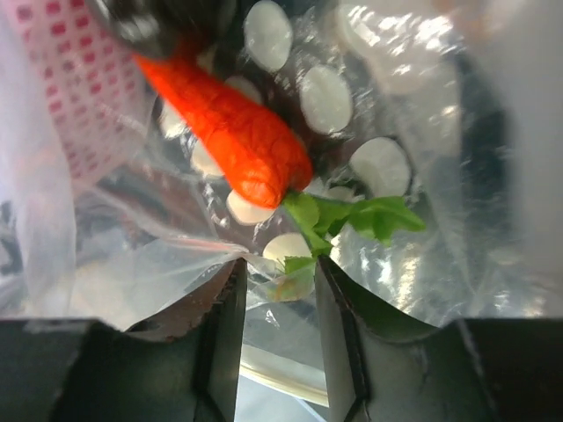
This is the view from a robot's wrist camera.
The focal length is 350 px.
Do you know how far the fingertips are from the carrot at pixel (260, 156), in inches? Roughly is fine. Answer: It's 2 inches.
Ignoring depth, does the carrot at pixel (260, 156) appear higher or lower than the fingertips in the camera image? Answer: The carrot at pixel (260, 156) is higher in the camera image.
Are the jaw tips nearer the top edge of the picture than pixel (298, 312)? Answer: Yes.
